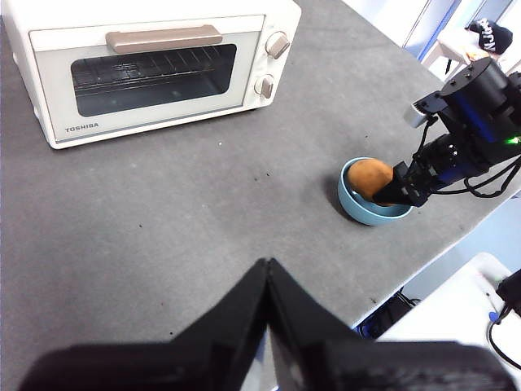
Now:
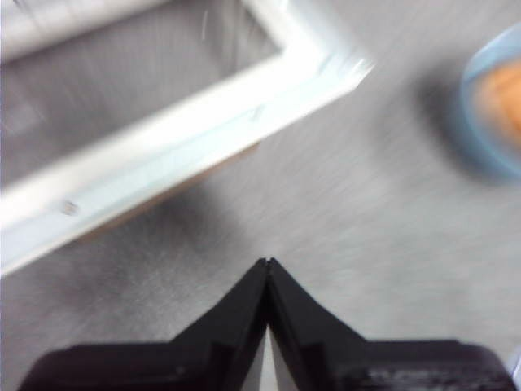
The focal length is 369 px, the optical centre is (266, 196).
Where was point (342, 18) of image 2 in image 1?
[287, 144]
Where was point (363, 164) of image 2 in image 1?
[292, 212]
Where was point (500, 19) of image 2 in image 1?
[372, 152]
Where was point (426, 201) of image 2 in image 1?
[323, 233]
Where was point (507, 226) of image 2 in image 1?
[365, 250]
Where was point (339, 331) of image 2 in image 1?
on the gripper
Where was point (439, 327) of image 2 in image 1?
[324, 291]
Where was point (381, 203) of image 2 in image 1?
[300, 230]
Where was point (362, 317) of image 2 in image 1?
hidden
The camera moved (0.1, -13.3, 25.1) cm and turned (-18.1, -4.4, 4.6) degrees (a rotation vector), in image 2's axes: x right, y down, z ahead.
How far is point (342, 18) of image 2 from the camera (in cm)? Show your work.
Same point in image 1: (287, 144)
Lens distortion: small
With the camera's turn undone = (287, 144) rotated by (18.1, 4.4, -4.6) degrees = (310, 11)
Disparity in x = 310 − 342 = -32 px
Pixels from centre = 310 − 266 = 44 px
Depth = (focal length × move right − pixels from centre × move ahead) ÷ disparity = (369 × 0.1 − 44 × 25.1) ÷ (-32) = (36.9 − 1104.4) ÷ (-32) = -1067.5 ÷ (-32) = 33.4 cm
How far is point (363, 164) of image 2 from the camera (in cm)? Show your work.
Same point in image 1: (292, 212)
Lens distortion: small
With the camera's turn undone = (292, 212) rotated by (18.1, 4.4, -4.6) degrees = (319, 89)
Disparity in y = 89 − 164 = -75 px
Pixels from centre = 89 − 196 = -107 px
Depth = (focal length × move down − pixels from centre × move ahead) ÷ disparity = (369 × (-13.3) − (-107) × 25.1) ÷ (-75) = (-4907.7 − (-2685.7)) ÷ (-75) = -2222 ÷ (-75) = 29.6 cm
